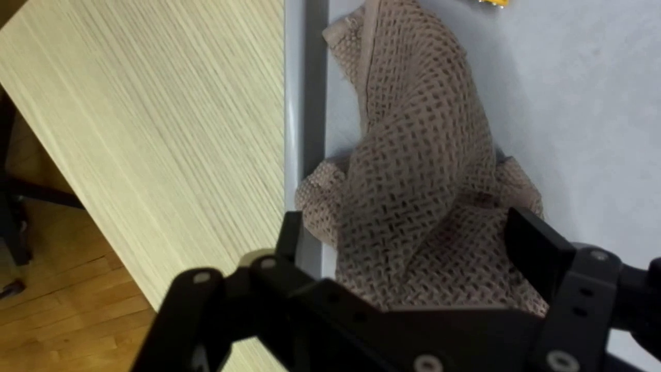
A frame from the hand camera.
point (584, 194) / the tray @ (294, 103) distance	162mm
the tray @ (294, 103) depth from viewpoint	209mm
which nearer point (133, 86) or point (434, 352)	point (434, 352)
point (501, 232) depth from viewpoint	154mm
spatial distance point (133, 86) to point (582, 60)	264mm
